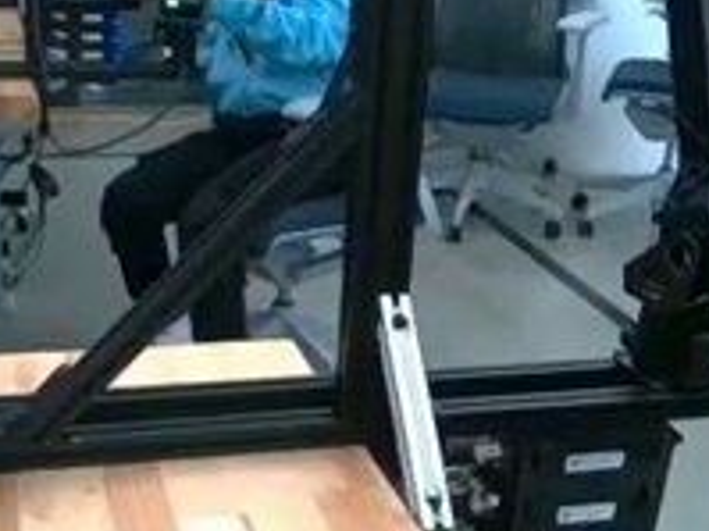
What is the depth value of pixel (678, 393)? 84.9 centimetres.
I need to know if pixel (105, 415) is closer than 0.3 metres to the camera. No.
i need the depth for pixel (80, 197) 324.8 centimetres.
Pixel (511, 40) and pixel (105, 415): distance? 315.6 centimetres.
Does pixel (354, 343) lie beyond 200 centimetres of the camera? No.
